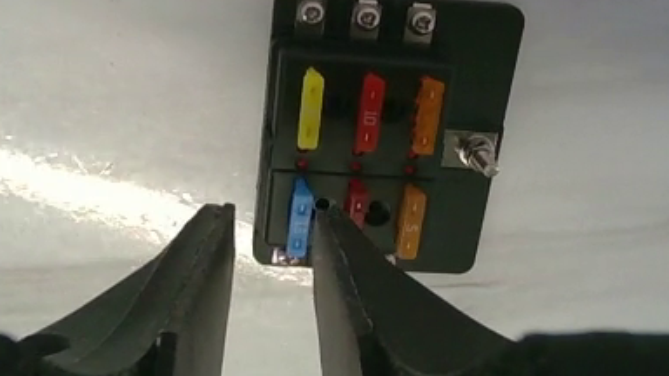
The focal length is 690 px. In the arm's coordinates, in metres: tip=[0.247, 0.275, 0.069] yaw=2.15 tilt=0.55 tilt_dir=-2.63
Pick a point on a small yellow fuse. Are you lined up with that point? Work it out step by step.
Small yellow fuse: pixel (312, 80)
Going straight down, the gripper lands at: (259, 144)
Error right in the picture ≈ 0.014 m
Error up in the picture ≈ 0.022 m
Picture right, in the arm's axes = (cos(yaw), sin(yaw)) = (cos(2.15), sin(2.15)) = (-0.547, 0.837)
Picture up, in the arm's axes = (-sin(yaw), cos(yaw)) = (-0.837, -0.547)
Move = error right × picture right + error up × picture up = 0.014 × (-0.547, 0.837) + 0.022 × (-0.837, -0.547) = (-0.026, 0.000) m
New position = tip + move = (0.247, 0.275) + (-0.026, 0.000) = (0.221, 0.275) m
Length of the move = √((-0.026)² + 0.000²) = 0.026 m
Lined up (within 0.02 m)? 0.026 ≥ 0.02, so no
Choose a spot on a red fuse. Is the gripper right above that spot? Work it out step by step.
Red fuse: pixel (371, 103)
Going straight down, the gripper lands at: (259, 144)
Error right in the picture ≈ 0.031 m
Error up in the picture ≈ 0.014 m
Picture right, in the arm's axes = (cos(yaw), sin(yaw)) = (cos(2.15), sin(2.15)) = (-0.547, 0.837)
Picture up, in the arm's axes = (-sin(yaw), cos(yaw)) = (-0.837, -0.547)
Move = error right × picture right + error up × picture up = 0.031 × (-0.547, 0.837) + 0.014 × (-0.837, -0.547) = (-0.029, 0.018) m
New position = tip + move = (0.247, 0.275) + (-0.029, 0.018) = (0.218, 0.293) m
Length of the move = √((-0.029)² + 0.018²) = 0.034 m
Lined up (within 0.02 m)? 0.034 ≥ 0.02, so no
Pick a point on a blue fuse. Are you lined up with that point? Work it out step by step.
Blue fuse: pixel (298, 239)
Going straight down, the gripper lands at: (259, 144)
Error right in the picture ≈ 0.011 m
Error up in the picture ≈ -0.027 m
Picture right, in the arm's axes = (cos(yaw), sin(yaw)) = (cos(2.15), sin(2.15)) = (-0.547, 0.837)
Picture up, in the arm's axes = (-sin(yaw), cos(yaw)) = (-0.837, -0.547)
Move = error right × picture right + error up × picture up = 0.011 × (-0.547, 0.837) + (-0.027) × (-0.837, -0.547) = (0.017, 0.024) m
New position = tip + move = (0.247, 0.275) + (0.017, 0.024) = (0.264, 0.299) m
Length of the move = √(0.017² + 0.024²) = 0.029 m
Lined up (within 0.02 m)? 0.029 ≥ 0.02, so no
